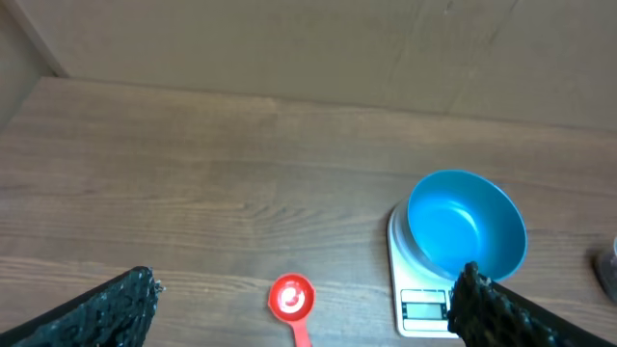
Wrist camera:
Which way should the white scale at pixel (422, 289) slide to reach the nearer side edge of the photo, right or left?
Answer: Right
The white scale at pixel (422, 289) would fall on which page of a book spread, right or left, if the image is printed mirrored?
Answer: Left
